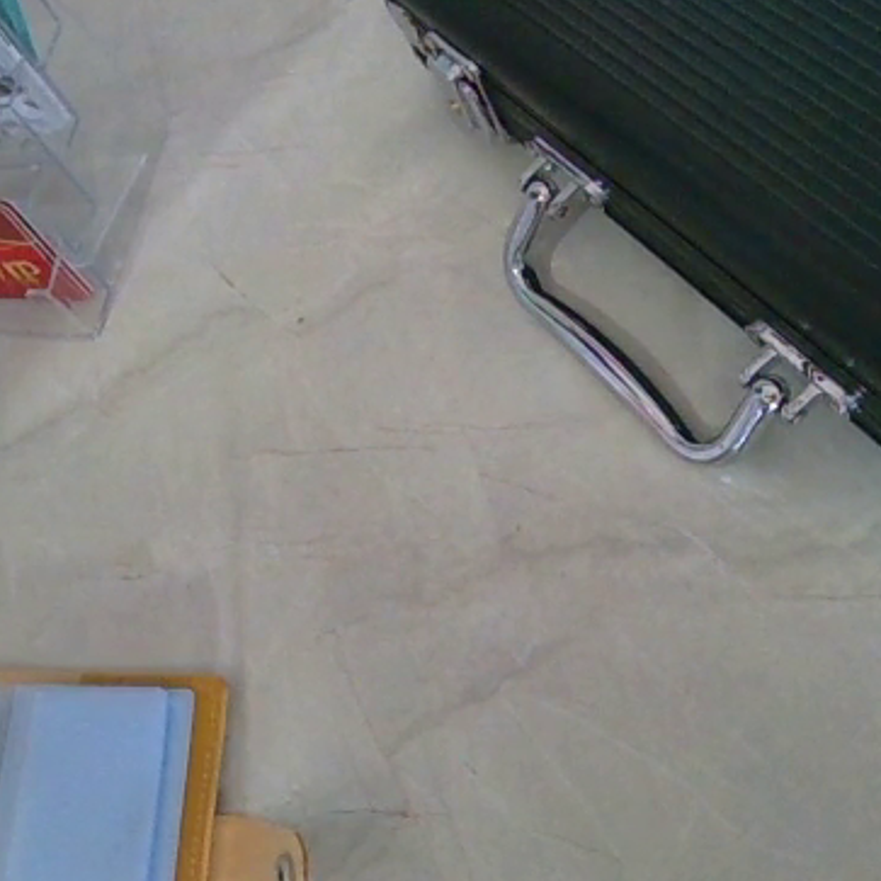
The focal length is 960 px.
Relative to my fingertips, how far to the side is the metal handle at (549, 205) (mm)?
Right by 35 millimeters

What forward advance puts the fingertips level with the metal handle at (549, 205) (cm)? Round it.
23 centimeters

